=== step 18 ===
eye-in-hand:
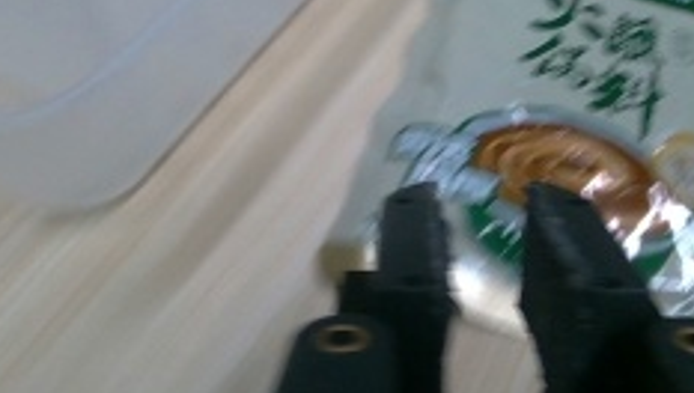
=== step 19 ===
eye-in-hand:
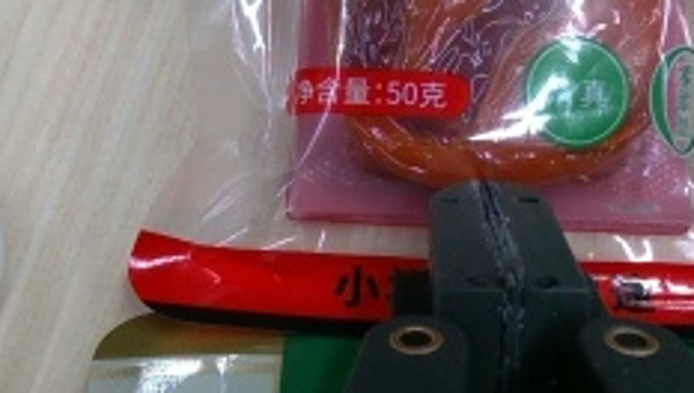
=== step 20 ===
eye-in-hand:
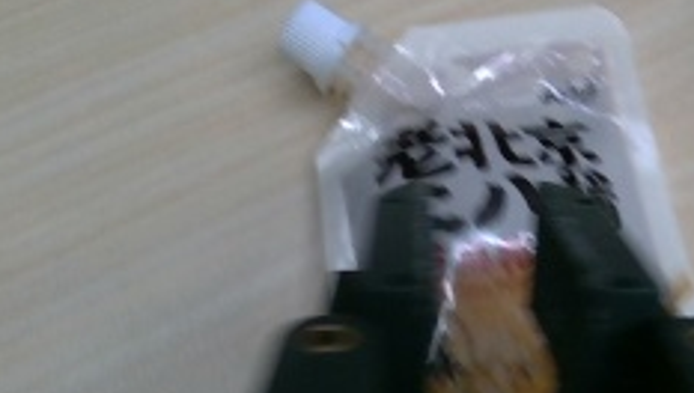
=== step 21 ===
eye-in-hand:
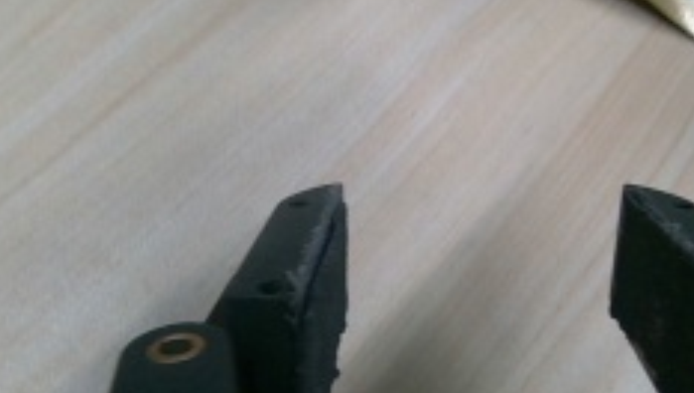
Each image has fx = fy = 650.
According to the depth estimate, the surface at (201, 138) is 15.2 cm from the camera.
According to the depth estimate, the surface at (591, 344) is 13.6 cm from the camera.
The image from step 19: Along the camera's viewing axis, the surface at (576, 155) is 9.3 cm out.
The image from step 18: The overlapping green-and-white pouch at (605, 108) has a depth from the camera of 19.3 cm.
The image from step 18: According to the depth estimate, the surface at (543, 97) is 19.4 cm from the camera.
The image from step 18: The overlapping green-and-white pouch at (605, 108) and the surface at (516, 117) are 3.0 cm apart.
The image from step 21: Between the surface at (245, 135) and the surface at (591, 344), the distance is 9.1 cm.
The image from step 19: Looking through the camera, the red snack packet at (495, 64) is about 9.4 cm away.
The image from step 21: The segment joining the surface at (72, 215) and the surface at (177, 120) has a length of 3.0 cm.
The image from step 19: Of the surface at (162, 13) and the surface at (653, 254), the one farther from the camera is the surface at (162, 13).
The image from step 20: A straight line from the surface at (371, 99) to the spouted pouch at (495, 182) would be 4.5 cm long.
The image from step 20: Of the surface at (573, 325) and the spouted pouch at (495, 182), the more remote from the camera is the spouted pouch at (495, 182).
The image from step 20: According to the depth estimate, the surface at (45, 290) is 17.6 cm from the camera.
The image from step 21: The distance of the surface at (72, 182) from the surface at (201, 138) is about 2.8 cm.
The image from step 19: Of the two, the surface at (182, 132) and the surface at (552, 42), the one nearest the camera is the surface at (552, 42).
